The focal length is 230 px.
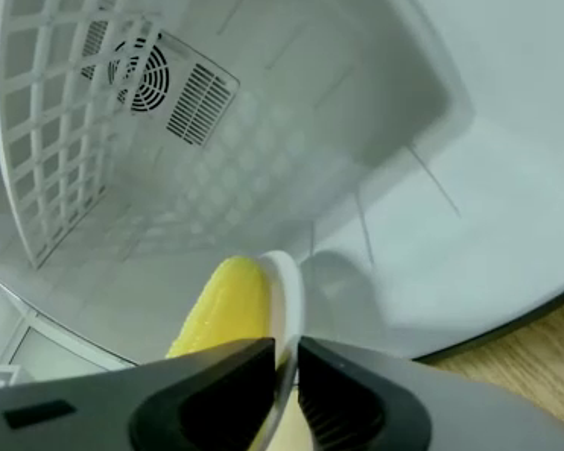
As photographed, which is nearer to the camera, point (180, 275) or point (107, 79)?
point (107, 79)

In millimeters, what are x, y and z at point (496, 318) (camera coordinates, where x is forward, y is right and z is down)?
(75, 96, 41)

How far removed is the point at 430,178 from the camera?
0.144 m

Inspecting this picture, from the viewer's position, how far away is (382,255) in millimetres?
149

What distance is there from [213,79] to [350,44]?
5.45 inches

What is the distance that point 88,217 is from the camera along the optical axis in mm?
260

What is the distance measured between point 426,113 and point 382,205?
0.096m

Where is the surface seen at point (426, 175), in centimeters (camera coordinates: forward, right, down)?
(14.8, 10.4, -3.7)

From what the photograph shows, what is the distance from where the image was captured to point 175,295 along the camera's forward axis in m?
0.286

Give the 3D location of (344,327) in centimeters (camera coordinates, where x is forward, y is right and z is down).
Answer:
(14.4, 4.2, 6.9)

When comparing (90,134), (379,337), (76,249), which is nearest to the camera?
(379,337)

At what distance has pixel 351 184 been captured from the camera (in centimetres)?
23.1

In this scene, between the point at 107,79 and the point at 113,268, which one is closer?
the point at 107,79

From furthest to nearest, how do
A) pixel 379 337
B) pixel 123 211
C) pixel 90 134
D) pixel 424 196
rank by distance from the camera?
1. pixel 123 211
2. pixel 90 134
3. pixel 424 196
4. pixel 379 337

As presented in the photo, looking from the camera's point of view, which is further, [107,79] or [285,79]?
[285,79]

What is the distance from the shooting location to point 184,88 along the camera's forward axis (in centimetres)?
22.0

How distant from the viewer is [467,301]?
87 millimetres

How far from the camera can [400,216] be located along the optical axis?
0.501ft

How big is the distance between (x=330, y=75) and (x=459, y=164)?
0.143m

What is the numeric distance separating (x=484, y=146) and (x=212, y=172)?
28.1 centimetres

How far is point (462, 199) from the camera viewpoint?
0.114 m

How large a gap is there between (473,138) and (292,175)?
19.2 centimetres

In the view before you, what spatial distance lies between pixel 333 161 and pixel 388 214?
113 mm
